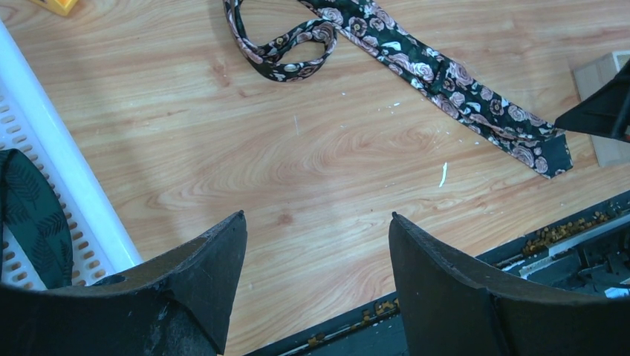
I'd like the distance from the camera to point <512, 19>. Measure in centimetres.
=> 47.6 centimetres.
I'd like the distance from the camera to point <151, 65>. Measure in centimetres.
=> 32.1 centimetres.
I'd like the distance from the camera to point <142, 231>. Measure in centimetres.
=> 30.0 centimetres.
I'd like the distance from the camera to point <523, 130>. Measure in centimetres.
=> 44.5 centimetres.
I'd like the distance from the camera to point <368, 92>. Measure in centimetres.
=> 38.8 centimetres.
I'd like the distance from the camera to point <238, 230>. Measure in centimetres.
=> 13.1 centimetres.
